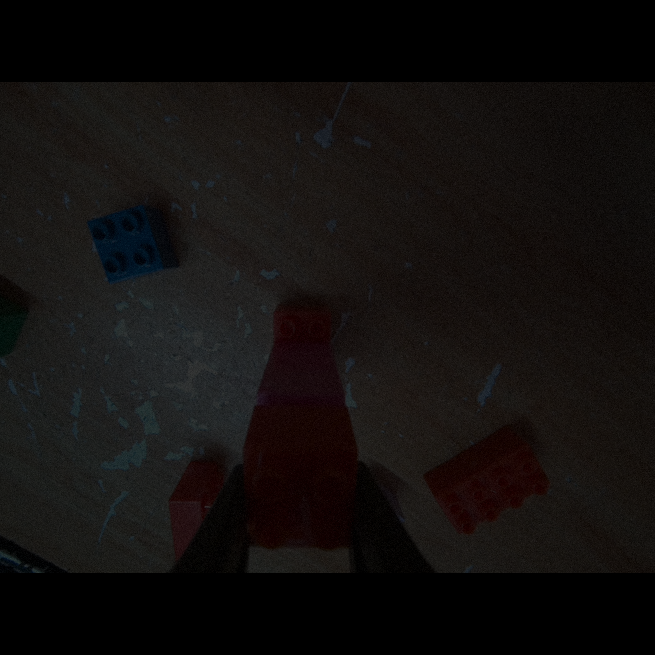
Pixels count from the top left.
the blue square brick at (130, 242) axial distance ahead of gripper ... 8.3 centimeters
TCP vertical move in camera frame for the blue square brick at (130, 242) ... up
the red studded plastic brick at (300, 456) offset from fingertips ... left by 0.0 centimeters / up by 2.9 centimeters / back by 1.5 centimeters
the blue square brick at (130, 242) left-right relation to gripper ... left
